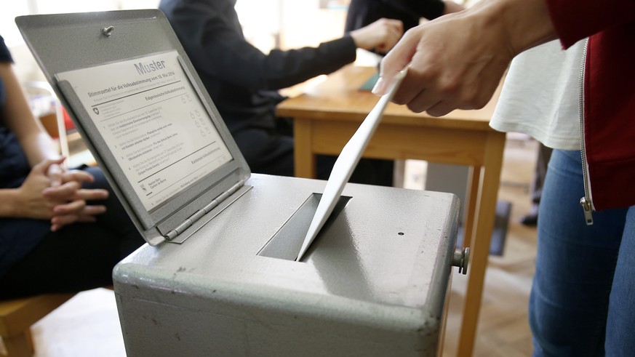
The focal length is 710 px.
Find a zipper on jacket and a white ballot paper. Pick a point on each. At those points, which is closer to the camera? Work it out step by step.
Zipper on jacket: at (585, 171), depth ≈ 65.6 cm
White ballot paper: at (348, 166), depth ≈ 54.4 cm
Comparison: 54.4 < 65.6
Closer: white ballot paper
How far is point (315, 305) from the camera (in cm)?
50.2
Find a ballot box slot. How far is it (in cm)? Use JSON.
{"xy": [300, 229], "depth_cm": 62.4}
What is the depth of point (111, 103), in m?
0.59
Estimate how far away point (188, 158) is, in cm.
64.3
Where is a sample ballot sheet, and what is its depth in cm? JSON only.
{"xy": [151, 123], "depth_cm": 61.7}
